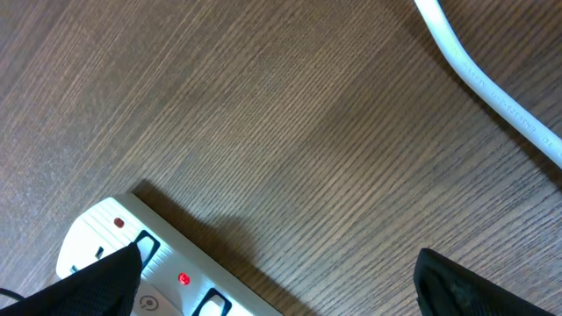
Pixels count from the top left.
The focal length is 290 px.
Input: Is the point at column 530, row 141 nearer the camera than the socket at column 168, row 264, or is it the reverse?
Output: The point at column 530, row 141.
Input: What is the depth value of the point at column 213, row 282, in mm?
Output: 156 mm.
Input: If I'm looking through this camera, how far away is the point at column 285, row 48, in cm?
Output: 16 cm.
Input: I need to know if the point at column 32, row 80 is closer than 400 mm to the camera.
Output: Yes.
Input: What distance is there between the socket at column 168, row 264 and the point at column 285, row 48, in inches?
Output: 5 in.
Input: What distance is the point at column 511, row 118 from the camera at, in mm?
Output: 121 mm.
